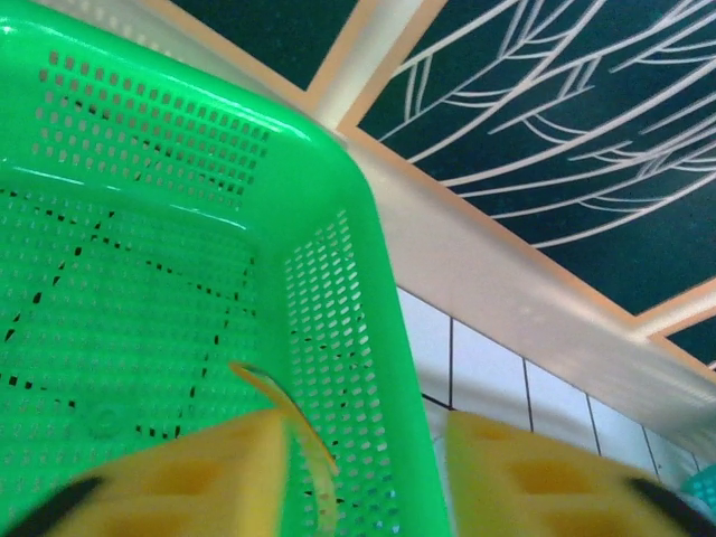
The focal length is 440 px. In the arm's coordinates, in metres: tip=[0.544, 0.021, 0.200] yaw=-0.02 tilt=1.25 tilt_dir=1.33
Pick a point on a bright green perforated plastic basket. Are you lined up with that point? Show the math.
Bright green perforated plastic basket: pixel (190, 229)
Going straight down, the gripper lands: below the picture
Error right in the picture ≈ -0.034 m
Error up in the picture ≈ 0.194 m
Picture right, in the arm's axes = (cos(yaw), sin(yaw)) = (cos(-0.02), sin(-0.02)) = (1.000, -0.020)
Picture up, in the arm's axes = (-sin(yaw), cos(yaw)) = (0.020, 1.000)
Move = error right * picture right + error up * picture up = -0.034 * (1.000, -0.020) + 0.194 * (0.020, 1.000) = (-0.030, 0.195) m
Goal = tip + move = (0.544, 0.021) + (-0.030, 0.195) = (0.514, 0.216) m
Distance to move = sqrt((-0.030)^2 + 0.195^2) = 0.197 m
Lined up (within 0.02 m)? 0.197 >= 0.02, so no
